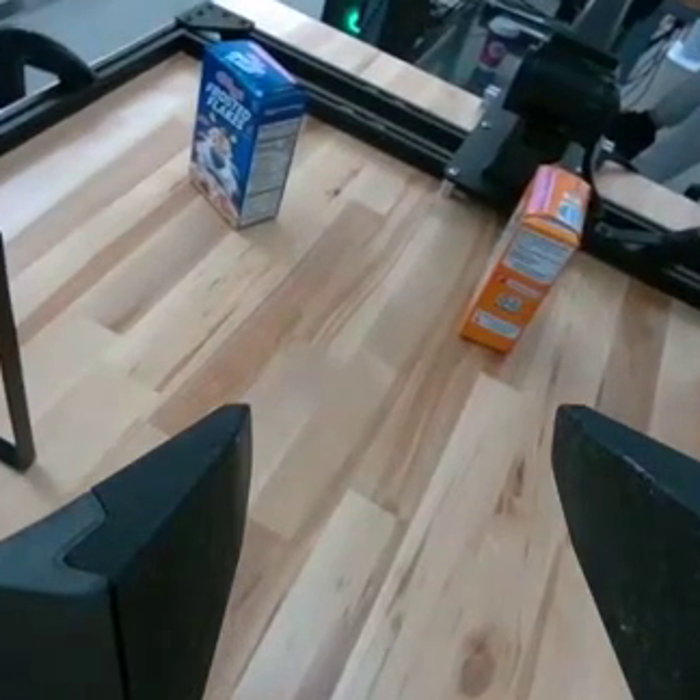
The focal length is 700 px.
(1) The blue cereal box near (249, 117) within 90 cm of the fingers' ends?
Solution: Yes
